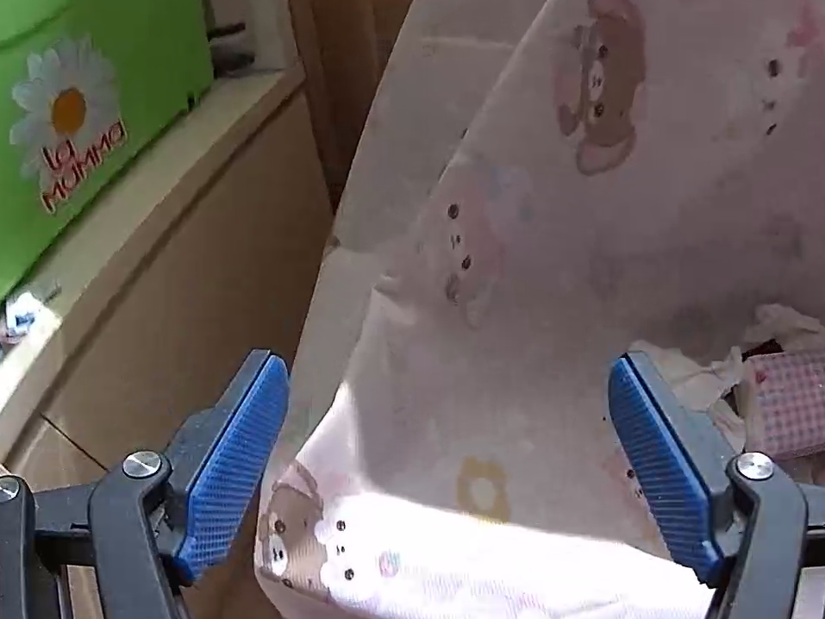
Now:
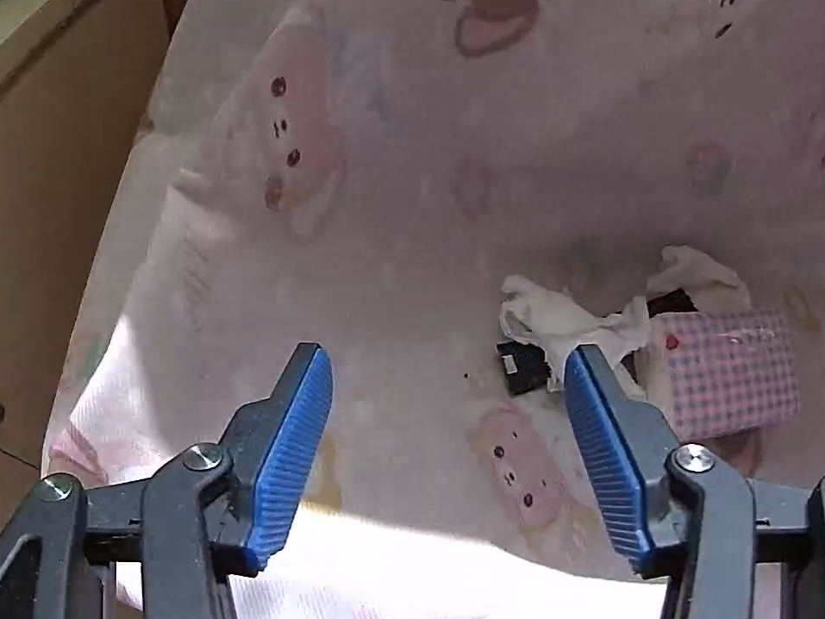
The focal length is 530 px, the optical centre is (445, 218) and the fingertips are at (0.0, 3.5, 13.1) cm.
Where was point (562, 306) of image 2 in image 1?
[674, 359]
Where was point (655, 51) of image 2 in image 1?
[725, 152]
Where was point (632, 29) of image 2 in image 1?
[704, 139]
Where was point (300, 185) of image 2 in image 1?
[472, 282]
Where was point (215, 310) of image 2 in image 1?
[412, 378]
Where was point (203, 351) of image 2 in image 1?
[405, 407]
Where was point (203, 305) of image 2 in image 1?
[404, 374]
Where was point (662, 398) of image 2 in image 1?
[756, 423]
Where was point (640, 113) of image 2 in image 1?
[722, 200]
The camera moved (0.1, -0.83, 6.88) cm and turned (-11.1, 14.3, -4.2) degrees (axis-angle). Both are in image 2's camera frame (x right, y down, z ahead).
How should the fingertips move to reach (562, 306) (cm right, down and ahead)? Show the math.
Same point in image 1: (674, 359)
Lens distortion: too large to triangulate
Estimated depth: about 19.9 cm
Right of the camera = (x - centre x) * depth / focal length = (562 - 445) * 19.9 / 530 = 4.4 cm
Down from the camera = (y - centre y) * depth / focal length = (306 - 218) * 19.9 / 530 = 3.3 cm
From the fingertips = (right, down, depth) - fingertips = (4.4, 3.3, 19.9) - (0.0, 3.5, 13.1) = (4.4, -0.2, 6.8) cm
Between the fingers? no
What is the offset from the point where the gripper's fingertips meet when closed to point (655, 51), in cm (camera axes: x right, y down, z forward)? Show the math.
Same point in image 1: (725, 152)
Lens distortion: too large to triangulate
Estimated depth: about 17.6 cm
Right of the camera: about 7.7 cm
Down from the camera: about -6.1 cm
From the fingertips = (right, down, depth) - fingertips = (7.7, -6.1, 17.6) - (0.0, 3.5, 13.1) = (7.7, -9.6, 4.5) cm
Between the fingers? no
